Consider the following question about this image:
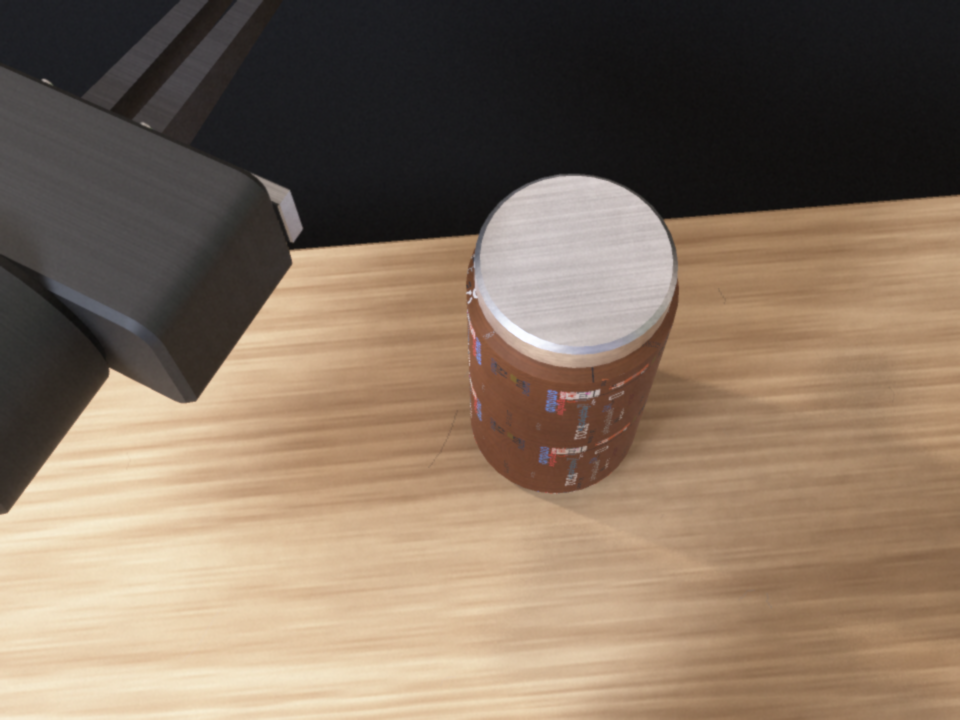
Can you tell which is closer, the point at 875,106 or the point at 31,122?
the point at 31,122

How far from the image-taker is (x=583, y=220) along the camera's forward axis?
0.41 m

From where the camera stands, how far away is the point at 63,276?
0.30m

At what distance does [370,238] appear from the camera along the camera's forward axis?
881 millimetres

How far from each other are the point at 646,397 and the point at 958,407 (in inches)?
6.65

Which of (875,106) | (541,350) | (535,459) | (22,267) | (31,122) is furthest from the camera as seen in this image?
(875,106)

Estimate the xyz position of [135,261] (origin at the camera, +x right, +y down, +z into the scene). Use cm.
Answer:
(-8.6, -2.5, 29.9)

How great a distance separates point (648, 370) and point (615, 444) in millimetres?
66

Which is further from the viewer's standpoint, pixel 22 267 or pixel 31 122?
pixel 31 122

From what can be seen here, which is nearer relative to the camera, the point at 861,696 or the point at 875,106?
the point at 861,696

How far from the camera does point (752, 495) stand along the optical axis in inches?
20.83

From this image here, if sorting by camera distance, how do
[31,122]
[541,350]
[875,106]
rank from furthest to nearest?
1. [875,106]
2. [541,350]
3. [31,122]

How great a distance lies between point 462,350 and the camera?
1.828 ft

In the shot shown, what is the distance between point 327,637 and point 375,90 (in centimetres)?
35.0

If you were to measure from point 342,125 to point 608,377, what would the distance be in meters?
0.39

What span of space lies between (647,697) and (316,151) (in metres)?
0.42

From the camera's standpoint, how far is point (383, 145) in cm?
77.2

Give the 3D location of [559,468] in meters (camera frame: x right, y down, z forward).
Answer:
(0.032, 0.044, 0.491)

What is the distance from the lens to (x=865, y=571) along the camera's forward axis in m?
0.52

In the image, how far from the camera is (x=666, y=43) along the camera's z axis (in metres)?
0.70

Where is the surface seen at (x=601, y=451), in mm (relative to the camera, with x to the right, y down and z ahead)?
(49, 37, 483)

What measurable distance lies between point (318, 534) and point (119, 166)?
24.6cm

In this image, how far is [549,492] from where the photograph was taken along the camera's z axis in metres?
0.52
